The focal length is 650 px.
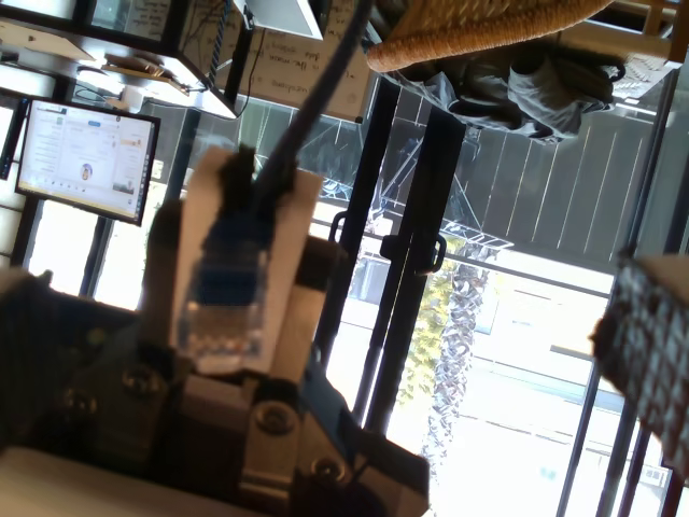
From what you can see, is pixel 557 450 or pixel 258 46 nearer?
pixel 258 46

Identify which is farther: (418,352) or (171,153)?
(418,352)

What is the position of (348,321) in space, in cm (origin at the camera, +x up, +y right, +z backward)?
(-27.7, 2.9, -308.3)

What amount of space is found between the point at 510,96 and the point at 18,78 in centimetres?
176.8

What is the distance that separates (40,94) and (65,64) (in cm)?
45.8

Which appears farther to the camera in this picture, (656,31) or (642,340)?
(656,31)

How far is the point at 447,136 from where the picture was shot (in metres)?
2.509

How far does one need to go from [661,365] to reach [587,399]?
3.117m

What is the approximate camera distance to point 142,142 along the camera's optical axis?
6.848 ft

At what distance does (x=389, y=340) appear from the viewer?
2.614 metres

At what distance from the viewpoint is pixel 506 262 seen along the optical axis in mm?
3296

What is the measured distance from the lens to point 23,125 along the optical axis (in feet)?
7.556

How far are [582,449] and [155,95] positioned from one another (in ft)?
7.629

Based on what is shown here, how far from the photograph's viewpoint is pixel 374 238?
3.096 metres

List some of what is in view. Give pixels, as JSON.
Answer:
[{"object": "plug", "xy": [224, 297]}]

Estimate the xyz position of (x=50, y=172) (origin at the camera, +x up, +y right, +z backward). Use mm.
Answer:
(306, -996, -2256)

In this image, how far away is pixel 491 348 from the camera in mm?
3213

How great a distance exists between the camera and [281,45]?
2.511 meters
